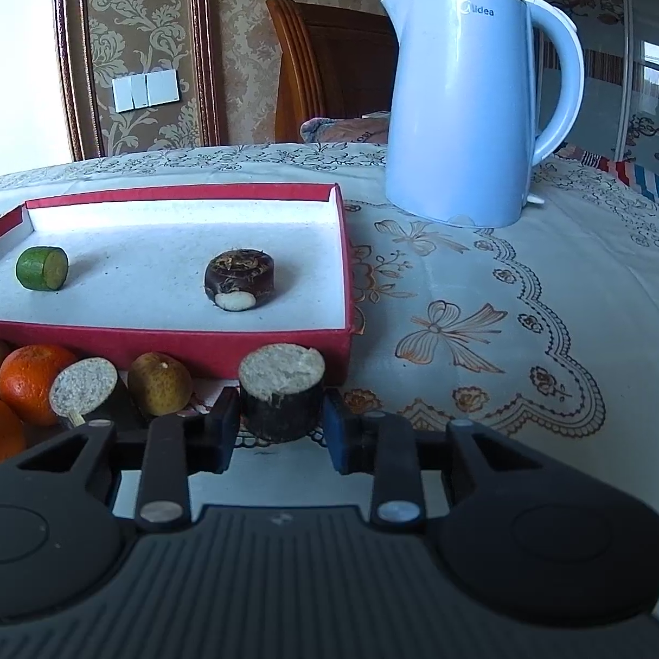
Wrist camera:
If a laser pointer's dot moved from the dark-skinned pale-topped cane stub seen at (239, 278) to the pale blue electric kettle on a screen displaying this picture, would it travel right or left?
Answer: right
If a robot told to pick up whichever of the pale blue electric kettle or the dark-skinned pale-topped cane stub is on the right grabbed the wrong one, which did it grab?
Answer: the dark-skinned pale-topped cane stub
